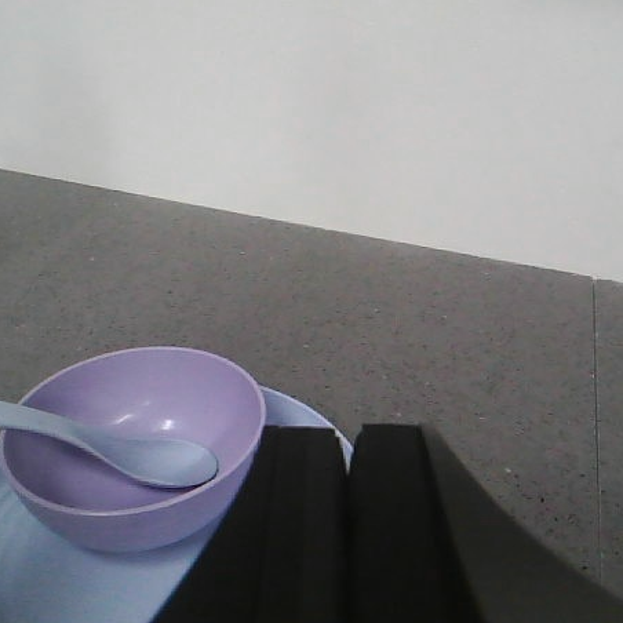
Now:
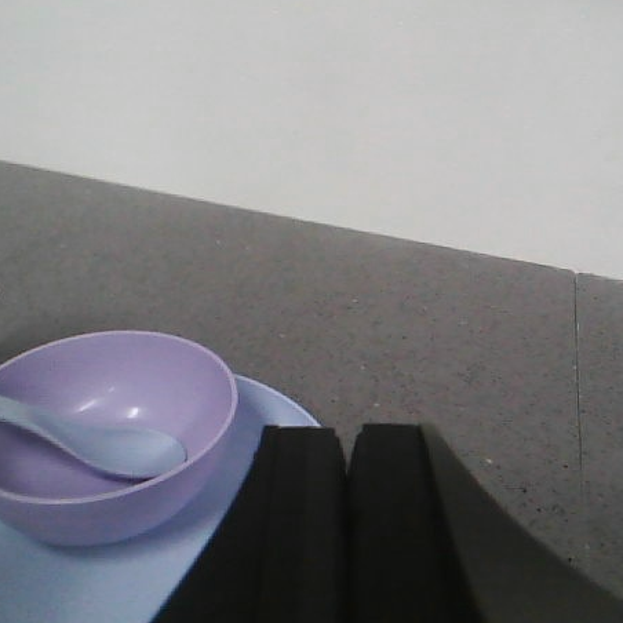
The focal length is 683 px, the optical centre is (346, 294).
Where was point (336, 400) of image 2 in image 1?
[359, 410]
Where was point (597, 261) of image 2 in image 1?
[615, 268]
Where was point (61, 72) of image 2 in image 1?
[90, 88]
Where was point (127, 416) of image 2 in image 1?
[161, 428]
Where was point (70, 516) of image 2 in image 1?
[113, 526]
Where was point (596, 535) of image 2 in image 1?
[611, 543]
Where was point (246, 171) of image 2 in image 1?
[268, 182]
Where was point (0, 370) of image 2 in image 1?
[43, 385]
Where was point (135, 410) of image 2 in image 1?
[169, 422]
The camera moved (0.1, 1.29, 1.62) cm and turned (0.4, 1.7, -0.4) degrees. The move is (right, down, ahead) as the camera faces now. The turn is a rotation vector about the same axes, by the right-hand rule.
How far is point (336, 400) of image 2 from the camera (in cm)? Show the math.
Same point in image 1: (359, 410)
Lens distortion: small
With the camera's turn undone = (359, 410) rotated by (-0.4, -1.7, 0.4) degrees = (338, 415)
Disparity in y = 415 - 400 = 15 px
Pixels from centre = 415 - 294 = 121 px
Depth = (focal length × move down - pixels from centre × move ahead) / disparity = (683 × 1.29 - 121 × 1.62) / 15 = (881.07 - 196.02) / 15 = 685.05 / 15 = 45.7 cm
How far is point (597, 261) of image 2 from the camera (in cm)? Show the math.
Same point in image 1: (615, 268)
Lens distortion: small
With the camera's turn undone = (615, 268) rotated by (-0.4, -1.7, 0.4) degrees = (592, 275)
Disparity in y = 275 - 261 = 14 px
Pixels from centre = 275 - 294 = -19 px
Depth = (focal length × move down - pixels from centre × move ahead) / disparity = (683 × 1.29 - (-19) × 1.62) / 14 = (881.07 - (-30.78)) / 14 = 911.85 / 14 = 65.1 cm
